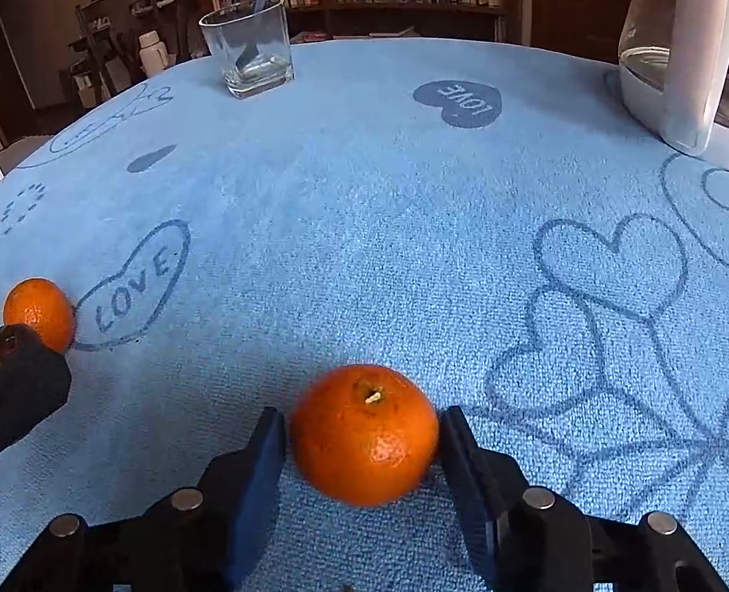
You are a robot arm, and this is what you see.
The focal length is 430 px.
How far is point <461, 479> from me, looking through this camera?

About 9.2 centimeters.

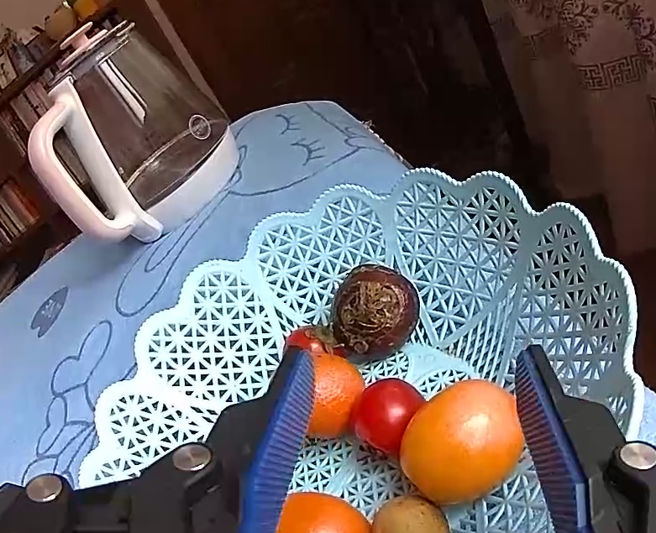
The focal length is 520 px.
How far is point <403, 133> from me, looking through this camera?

About 139.0 centimeters.

